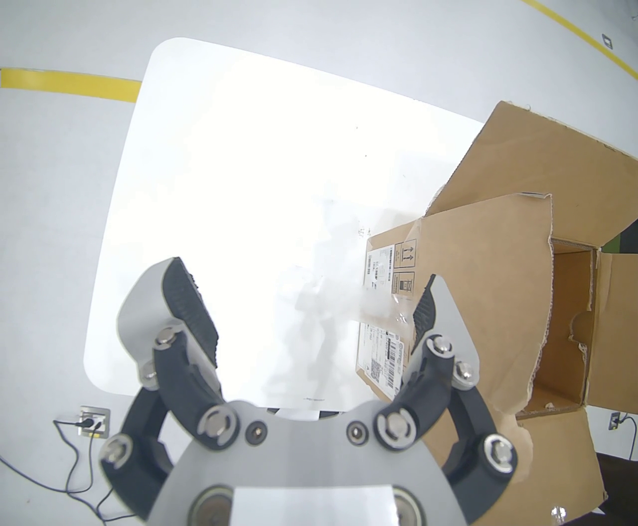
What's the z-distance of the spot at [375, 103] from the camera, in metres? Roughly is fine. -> 0.44 m.
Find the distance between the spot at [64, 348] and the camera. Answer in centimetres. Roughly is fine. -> 34 cm.
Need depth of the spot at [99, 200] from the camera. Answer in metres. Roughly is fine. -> 0.35 m.
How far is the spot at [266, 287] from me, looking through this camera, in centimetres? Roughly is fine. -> 39 cm.
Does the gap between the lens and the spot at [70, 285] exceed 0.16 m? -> Yep.
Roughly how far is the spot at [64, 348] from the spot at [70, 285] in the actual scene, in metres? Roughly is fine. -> 0.10 m.
